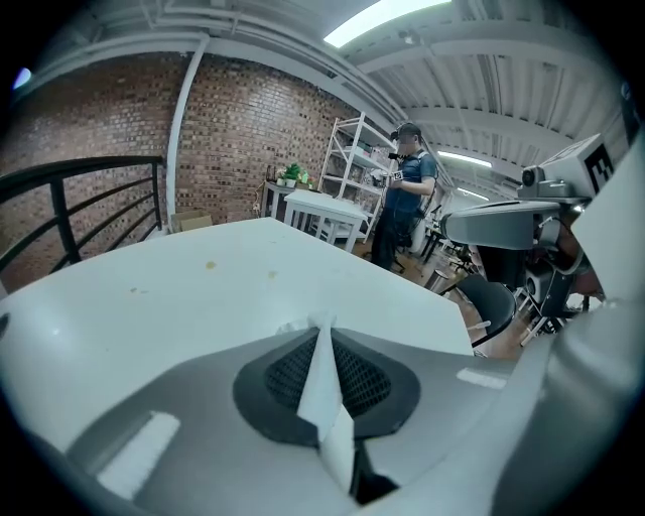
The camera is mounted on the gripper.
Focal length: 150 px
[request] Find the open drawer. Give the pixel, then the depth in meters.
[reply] The camera can't see the open drawer from here.
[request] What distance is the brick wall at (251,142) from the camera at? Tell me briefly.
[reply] 1.60 m from the camera.
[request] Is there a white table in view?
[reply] Yes
